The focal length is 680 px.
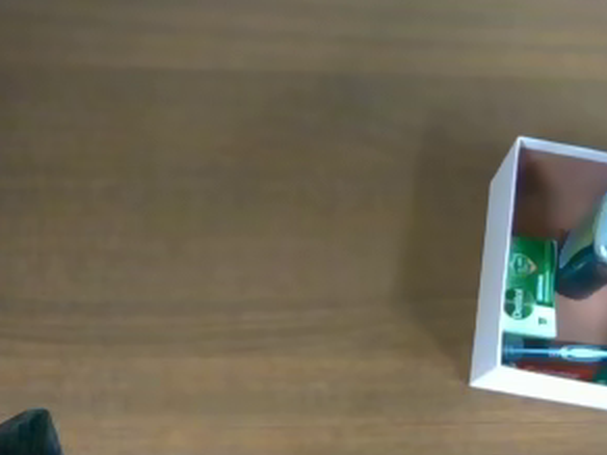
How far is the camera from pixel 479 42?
67.5cm

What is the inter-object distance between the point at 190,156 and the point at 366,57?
7.87 inches

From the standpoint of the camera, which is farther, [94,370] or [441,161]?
[441,161]

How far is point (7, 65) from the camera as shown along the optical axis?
2.199 ft

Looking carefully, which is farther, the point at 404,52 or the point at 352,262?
the point at 404,52

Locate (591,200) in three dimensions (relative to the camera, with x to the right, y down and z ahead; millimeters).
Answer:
(259, -24, 578)

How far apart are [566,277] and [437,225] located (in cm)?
12.2

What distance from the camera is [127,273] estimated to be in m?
0.592

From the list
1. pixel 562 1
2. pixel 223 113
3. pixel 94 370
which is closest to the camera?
pixel 94 370

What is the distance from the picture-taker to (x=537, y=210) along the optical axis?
0.599 meters

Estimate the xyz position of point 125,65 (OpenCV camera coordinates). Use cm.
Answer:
(-16.7, -15.6, 66.9)

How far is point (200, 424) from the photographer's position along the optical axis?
54.5cm

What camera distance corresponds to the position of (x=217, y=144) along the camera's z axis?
2.086 feet

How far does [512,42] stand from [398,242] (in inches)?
10.10

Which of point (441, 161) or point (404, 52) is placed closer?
point (441, 161)

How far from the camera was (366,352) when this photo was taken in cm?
56.2

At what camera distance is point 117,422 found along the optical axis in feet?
1.796

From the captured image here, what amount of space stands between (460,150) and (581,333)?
0.201m

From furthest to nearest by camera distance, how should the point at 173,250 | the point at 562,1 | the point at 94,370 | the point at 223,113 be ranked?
the point at 562,1 → the point at 223,113 → the point at 173,250 → the point at 94,370

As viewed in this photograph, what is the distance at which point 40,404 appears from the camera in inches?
21.84

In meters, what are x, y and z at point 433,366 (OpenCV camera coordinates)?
(0.109, 0.115, 0.556)

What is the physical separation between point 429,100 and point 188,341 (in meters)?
0.316

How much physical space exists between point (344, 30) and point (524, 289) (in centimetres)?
32.1
